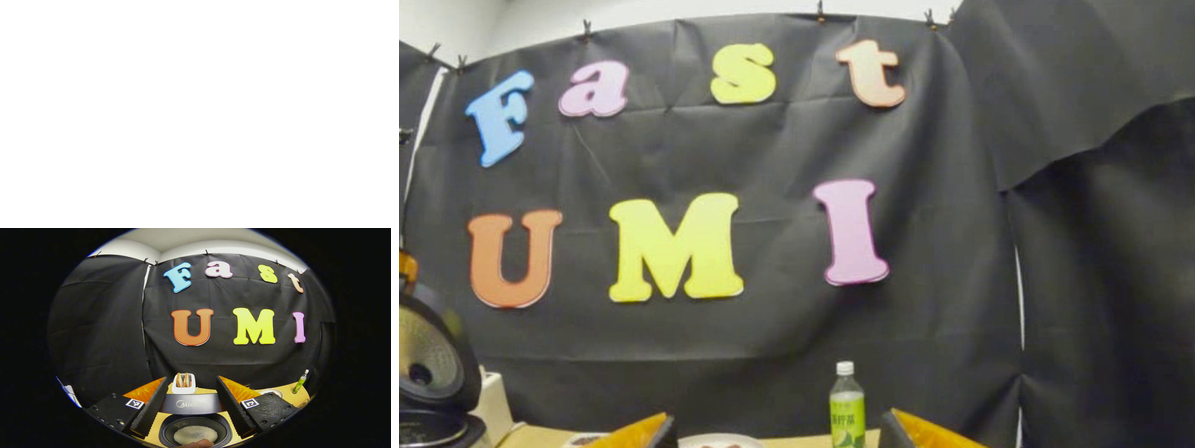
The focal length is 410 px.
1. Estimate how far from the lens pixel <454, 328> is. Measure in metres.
0.37
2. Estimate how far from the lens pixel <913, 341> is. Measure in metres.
0.95
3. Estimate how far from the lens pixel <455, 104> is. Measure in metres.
0.95
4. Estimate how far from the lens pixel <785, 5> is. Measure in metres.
1.23
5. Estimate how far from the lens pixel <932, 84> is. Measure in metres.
1.13
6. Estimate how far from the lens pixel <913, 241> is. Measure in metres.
1.03
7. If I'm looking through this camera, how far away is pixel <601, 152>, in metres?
1.02
